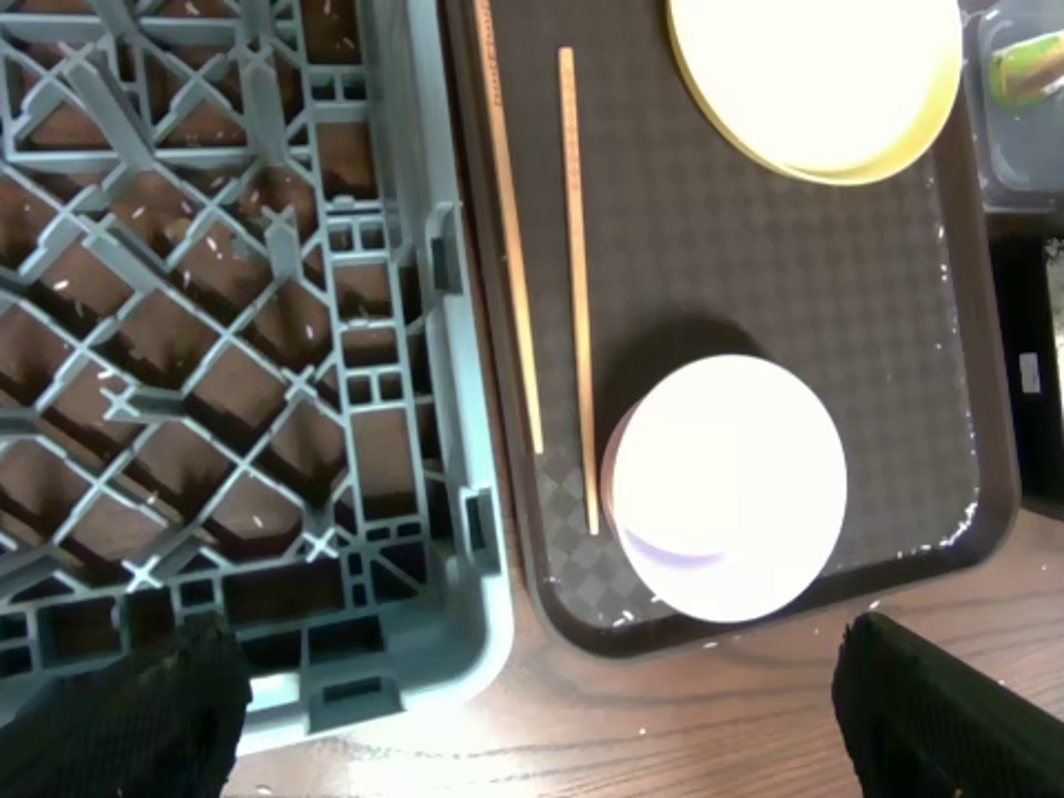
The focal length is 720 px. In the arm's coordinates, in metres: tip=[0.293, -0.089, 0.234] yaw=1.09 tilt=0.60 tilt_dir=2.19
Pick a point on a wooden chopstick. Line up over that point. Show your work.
Wooden chopstick: at (522, 302)
Where the gripper would land: (371, 512)
Gap right in the picture ≈ 0.067 m
Gap up in the picture ≈ 0.098 m
Picture right, in the arm's axes = (cos(yaw), sin(yaw)) = (cos(1.09), sin(1.09)) = (0.462, 0.887)
Picture up, in the arm's axes = (-sin(yaw), cos(yaw)) = (-0.887, 0.462)
Move = gap right × picture right + gap up × picture up = 0.067 × (0.462, 0.887) + 0.098 × (-0.887, 0.462) = (-0.056, 0.105) m
New position = tip + move = (0.293, -0.089) + (-0.056, 0.105) = (0.237, 0.016) m
Distance to move = √((-0.056)² + 0.105²) = 0.119 m
Already lined up (within 0.02 m)? 0.119 ≥ 0.02, so no
